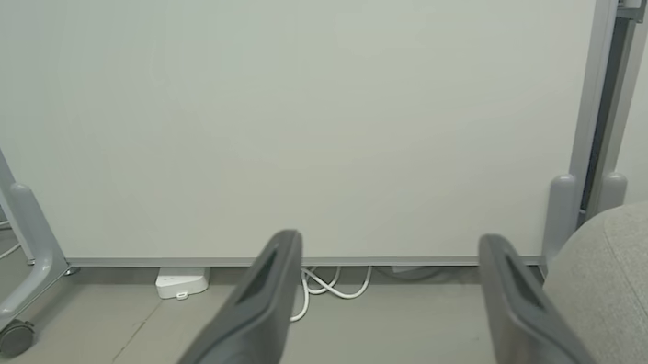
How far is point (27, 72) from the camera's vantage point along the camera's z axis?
78.9cm

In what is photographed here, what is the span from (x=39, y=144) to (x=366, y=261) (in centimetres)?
60.0

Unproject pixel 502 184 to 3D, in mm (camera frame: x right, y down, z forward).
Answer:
(292, 2, 712)

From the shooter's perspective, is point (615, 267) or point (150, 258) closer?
point (615, 267)

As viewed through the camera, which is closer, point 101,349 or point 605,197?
point 605,197

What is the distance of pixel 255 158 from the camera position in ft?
2.559

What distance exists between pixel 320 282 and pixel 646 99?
643mm

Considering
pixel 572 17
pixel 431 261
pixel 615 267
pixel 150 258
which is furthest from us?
pixel 150 258

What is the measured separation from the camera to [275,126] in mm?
747

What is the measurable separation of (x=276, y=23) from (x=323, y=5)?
7.3 centimetres

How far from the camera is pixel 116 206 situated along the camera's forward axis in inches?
34.66

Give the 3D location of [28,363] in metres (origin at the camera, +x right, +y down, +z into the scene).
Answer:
(-0.505, 0.313, 0.813)

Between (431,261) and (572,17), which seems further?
(431,261)

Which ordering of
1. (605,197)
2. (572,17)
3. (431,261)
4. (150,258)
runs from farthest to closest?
(150,258), (431,261), (605,197), (572,17)

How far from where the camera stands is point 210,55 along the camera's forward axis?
0.716m

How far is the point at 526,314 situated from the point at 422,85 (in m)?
0.630

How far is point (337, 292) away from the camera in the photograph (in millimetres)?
863

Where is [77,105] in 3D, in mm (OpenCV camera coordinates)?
(-394, -121, 799)

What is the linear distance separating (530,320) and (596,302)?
327 millimetres

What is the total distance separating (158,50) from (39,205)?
41.6 centimetres

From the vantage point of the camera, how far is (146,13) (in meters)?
0.707

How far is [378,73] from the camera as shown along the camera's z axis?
67.6 cm

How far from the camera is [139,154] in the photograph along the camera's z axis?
2.685ft
